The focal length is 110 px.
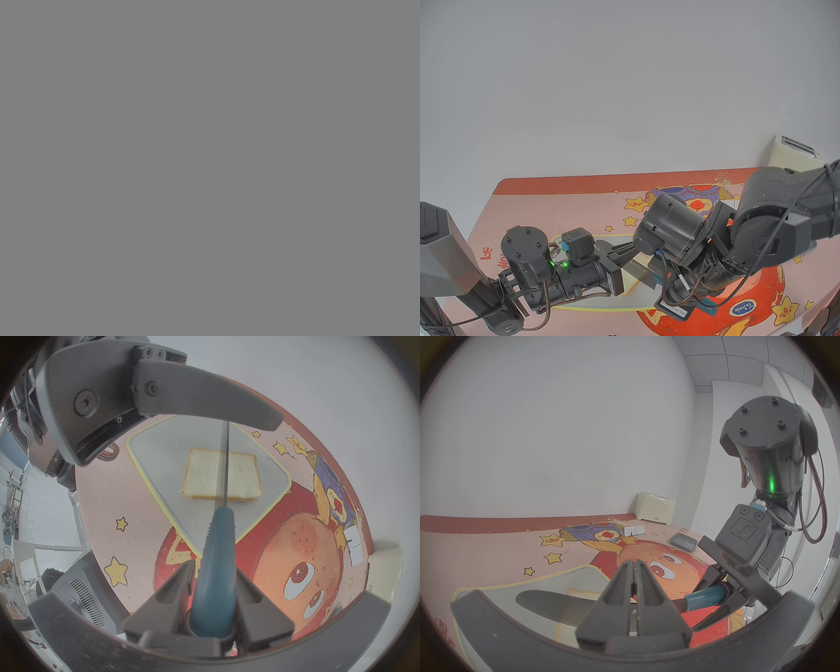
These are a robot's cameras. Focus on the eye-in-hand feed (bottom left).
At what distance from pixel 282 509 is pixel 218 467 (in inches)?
4.63

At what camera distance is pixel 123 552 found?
123mm

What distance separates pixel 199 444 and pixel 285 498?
0.556 ft

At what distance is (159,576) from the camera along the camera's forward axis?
4.73 inches

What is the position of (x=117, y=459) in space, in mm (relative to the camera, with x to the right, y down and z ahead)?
(-169, -81, 163)

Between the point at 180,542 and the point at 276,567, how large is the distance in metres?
0.138

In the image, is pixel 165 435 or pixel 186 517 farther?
pixel 165 435

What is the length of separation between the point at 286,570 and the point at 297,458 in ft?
0.736

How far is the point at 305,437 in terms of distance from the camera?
0.232 metres

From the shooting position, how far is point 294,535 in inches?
5.87

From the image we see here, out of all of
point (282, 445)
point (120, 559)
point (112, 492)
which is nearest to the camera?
point (120, 559)

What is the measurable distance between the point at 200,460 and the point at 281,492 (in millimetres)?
136

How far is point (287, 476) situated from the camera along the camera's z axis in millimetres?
176

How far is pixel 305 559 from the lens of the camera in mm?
139

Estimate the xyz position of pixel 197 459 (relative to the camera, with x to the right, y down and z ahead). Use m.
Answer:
(-0.017, -0.063, 0.155)

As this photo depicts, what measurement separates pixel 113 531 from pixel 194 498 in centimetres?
12.8

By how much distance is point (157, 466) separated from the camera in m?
0.161

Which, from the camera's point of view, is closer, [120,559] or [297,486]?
[120,559]

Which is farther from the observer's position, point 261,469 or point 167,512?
point 261,469

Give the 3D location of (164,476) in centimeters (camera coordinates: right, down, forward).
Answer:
(-6.6, -4.0, 15.6)

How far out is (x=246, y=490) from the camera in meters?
0.147

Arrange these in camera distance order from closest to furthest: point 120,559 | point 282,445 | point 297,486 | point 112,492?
point 120,559 → point 112,492 → point 297,486 → point 282,445

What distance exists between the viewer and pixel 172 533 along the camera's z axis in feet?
0.451
